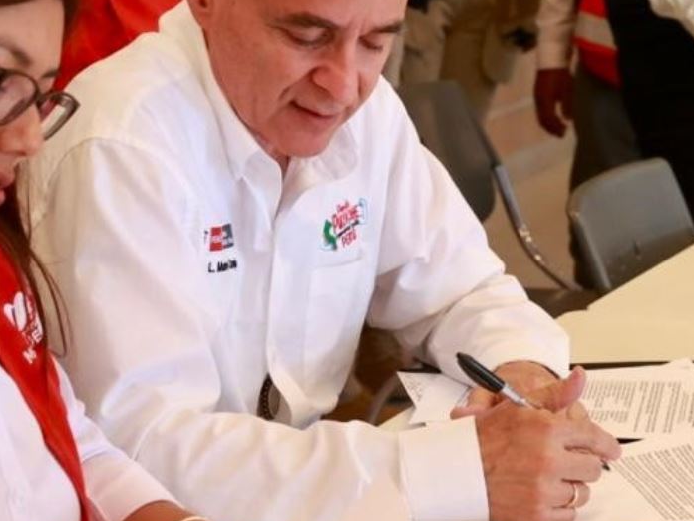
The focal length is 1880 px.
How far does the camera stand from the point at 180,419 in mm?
1858

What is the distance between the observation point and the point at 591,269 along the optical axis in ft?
9.41

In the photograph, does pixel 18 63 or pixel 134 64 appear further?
pixel 134 64

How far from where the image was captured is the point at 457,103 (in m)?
3.65

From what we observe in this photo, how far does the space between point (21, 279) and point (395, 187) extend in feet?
2.38

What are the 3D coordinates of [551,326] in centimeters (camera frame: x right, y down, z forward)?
(24, 8, 223)

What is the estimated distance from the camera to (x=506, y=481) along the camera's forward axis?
1703 millimetres

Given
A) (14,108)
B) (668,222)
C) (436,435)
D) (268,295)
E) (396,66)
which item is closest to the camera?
(14,108)

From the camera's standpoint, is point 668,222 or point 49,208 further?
point 668,222

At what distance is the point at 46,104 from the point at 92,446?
0.41 meters

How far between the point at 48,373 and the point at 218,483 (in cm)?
21

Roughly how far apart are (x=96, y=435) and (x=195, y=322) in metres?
0.19

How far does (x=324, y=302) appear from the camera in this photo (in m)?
2.19

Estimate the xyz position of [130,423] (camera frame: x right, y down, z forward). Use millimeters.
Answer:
(-216, 162, 1860)

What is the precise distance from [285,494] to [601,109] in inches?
102

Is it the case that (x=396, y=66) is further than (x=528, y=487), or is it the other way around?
(x=396, y=66)

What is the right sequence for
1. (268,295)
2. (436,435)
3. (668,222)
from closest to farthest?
(436,435)
(268,295)
(668,222)

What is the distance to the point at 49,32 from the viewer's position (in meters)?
1.47

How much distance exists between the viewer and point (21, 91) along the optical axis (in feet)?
4.73

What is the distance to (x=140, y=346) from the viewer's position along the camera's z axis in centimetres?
189

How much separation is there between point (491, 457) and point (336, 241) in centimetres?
53

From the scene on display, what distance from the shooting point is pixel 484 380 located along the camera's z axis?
75.9 inches

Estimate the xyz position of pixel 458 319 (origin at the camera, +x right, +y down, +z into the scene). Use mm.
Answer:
(136, 73, 2308)
